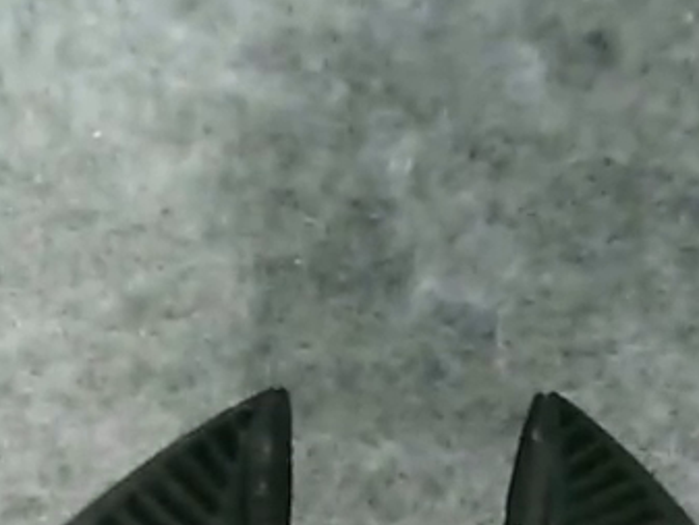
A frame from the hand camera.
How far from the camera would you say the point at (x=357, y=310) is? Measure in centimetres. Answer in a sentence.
Seen from the camera, the point at (x=357, y=310) lies at a depth of 12.7 cm.
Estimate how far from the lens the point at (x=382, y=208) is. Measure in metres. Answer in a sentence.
The distance between the lens and the point at (x=382, y=208) is 0.123 m.
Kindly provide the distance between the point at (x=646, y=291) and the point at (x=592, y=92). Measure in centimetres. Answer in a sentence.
The real-world distance between the point at (x=646, y=291) and the point at (x=592, y=92) is approximately 2.8 cm.
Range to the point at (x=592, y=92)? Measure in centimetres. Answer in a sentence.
Looking through the camera, the point at (x=592, y=92) is about 11.9 cm away.
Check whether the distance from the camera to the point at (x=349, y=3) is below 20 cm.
Yep.
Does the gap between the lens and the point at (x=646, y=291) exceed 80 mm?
Yep.
